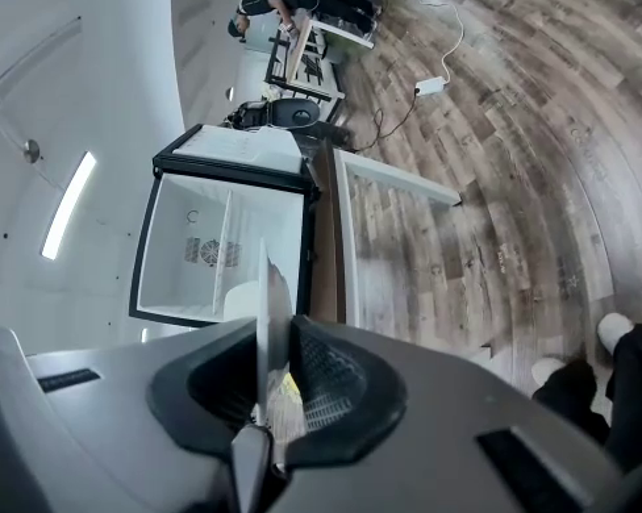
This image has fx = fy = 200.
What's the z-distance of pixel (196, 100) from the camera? 2.301 m.
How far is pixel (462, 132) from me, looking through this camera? 0.827 m.
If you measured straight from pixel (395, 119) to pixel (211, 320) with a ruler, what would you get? 1.687 m.
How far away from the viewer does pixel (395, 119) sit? 1.275 m.
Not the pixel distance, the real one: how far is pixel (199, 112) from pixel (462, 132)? 3.874 m.
